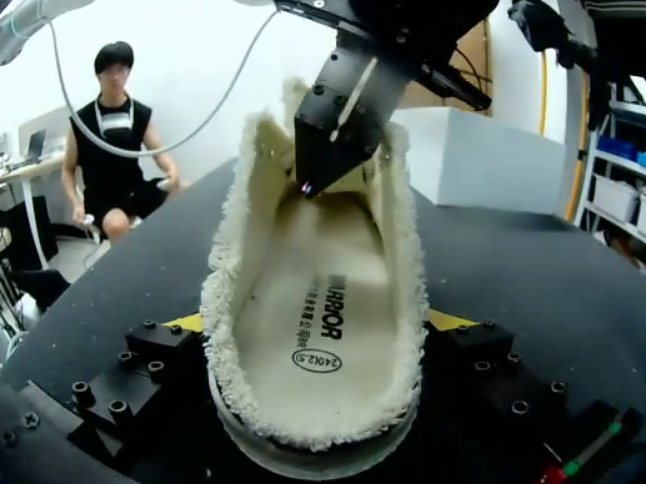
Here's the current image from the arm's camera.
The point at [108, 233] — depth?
The depth is 85.6 cm.
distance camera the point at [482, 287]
Roughly 17.4 cm from the viewpoint.
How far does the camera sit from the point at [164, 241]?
20.9 cm.
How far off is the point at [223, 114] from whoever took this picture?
134.2 cm from the camera.
